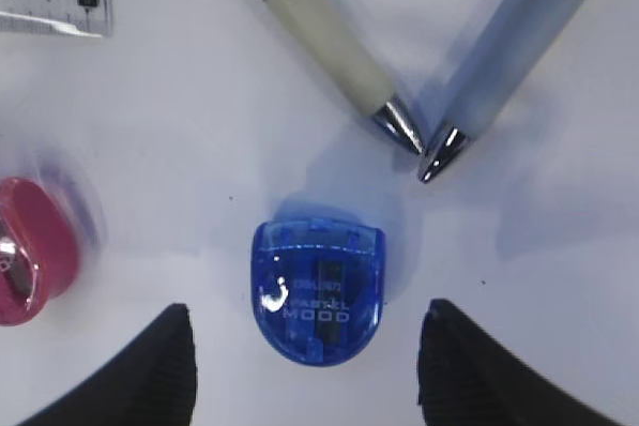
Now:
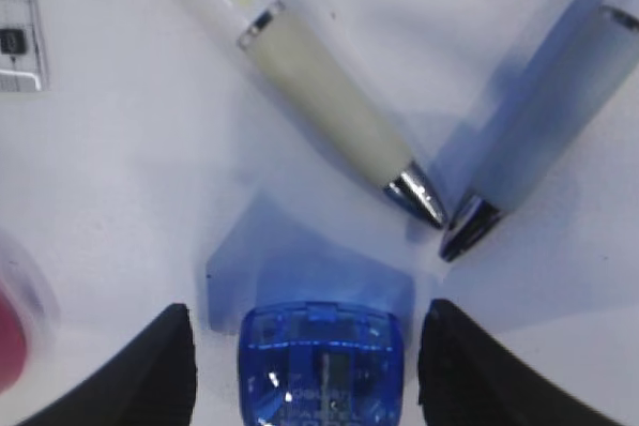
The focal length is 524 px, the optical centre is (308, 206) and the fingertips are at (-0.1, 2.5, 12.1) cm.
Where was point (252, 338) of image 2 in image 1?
[263, 242]
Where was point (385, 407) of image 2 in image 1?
[371, 302]
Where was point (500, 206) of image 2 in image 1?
[467, 133]
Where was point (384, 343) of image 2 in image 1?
[370, 249]
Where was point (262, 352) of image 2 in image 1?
[271, 253]
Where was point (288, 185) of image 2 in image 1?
[297, 119]
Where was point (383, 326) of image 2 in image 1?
[371, 237]
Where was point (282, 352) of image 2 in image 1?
[287, 253]
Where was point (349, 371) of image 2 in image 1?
[342, 271]
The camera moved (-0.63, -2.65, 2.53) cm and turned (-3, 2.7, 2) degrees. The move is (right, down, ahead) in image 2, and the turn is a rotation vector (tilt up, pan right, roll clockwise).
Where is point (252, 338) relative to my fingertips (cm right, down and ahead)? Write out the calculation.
Same point in image 1: (263, 242)
Lens distortion: small
Without the rotation = (263, 242) rotated by (3, -2.7, -2) degrees = (239, 217)
Disparity in y = 217 - 338 = -121 px
Pixels from centre = 217 - 206 = 11 px
Depth = (focal length · move down - pixels from centre · move ahead) / disparity = (524 · (-2.65) - 11 · 2.53) / (-121) = (-1388.6 - 27.83) / (-121) = -1416.43 / (-121) = 11.7 cm
Right of the camera = (x - centre x) · depth / focal length = (252 - 308) · 11.7 / 524 = -1.3 cm
Down from the camera = (y - centre y) · depth / focal length = (338 - 206) · 11.7 / 524 = 2.9 cm
From the fingertips = (right, down, depth) - fingertips = (-1.3, 2.9, 11.7) - (-0.1, 2.5, 12.1) = (-1.2, 0.4, -0.4) cm
If I closed now, would that point be between the fingertips? yes
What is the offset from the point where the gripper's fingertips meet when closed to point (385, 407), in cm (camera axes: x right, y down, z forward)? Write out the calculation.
Same point in image 1: (371, 302)
Lens distortion: small
Without the rotation = (371, 302) rotated by (3, -2.7, -2) degrees = (348, 272)
Disparity in y = 272 - 407 = -135 px
Pixels from centre = 272 - 206 = 66 px
Depth = (focal length · move down - pixels from centre · move ahead) / disparity = (524 · (-2.65) - 66 · 2.53) / (-135) = (-1388.6 - 166.98) / (-135) = -1555.58 / (-135) = 11.5 cm
Right of the camera = (x - centre x) · depth / focal length = (385 - 308) · 11.5 / 524 = 1.7 cm
Down from the camera = (y - centre y) · depth / focal length = (407 - 206) · 11.5 / 524 = 4.4 cm
From the fingertips = (right, down, depth) - fingertips = (1.7, 4.4, 11.5) - (-0.1, 2.5, 12.1) = (1.8, 1.9, -0.6) cm
If I closed now, would that point be between the fingertips? maybe
